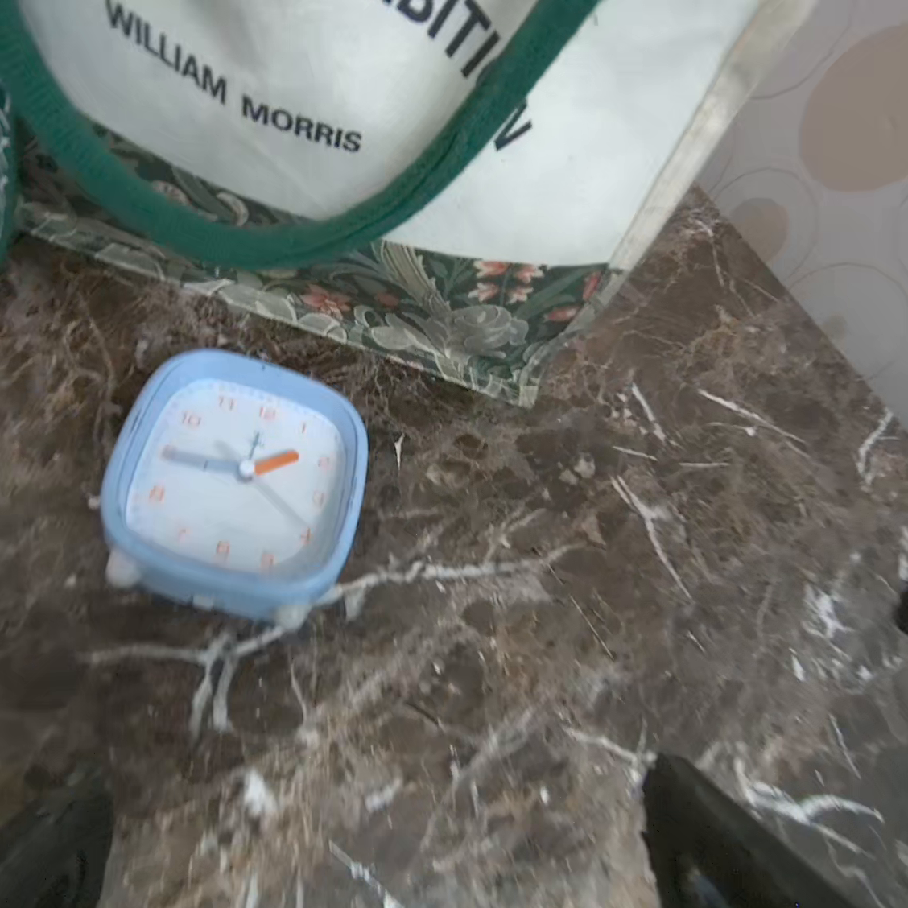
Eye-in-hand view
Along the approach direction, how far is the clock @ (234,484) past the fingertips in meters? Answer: 0.125 m
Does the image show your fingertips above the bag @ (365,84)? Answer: no
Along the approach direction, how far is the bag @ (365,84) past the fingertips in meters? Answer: 0.120 m
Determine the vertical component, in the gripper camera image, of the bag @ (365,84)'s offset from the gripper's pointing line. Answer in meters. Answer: up 0.113 m
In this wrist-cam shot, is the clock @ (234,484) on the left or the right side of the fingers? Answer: left
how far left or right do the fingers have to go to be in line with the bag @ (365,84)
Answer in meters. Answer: left 0.003 m
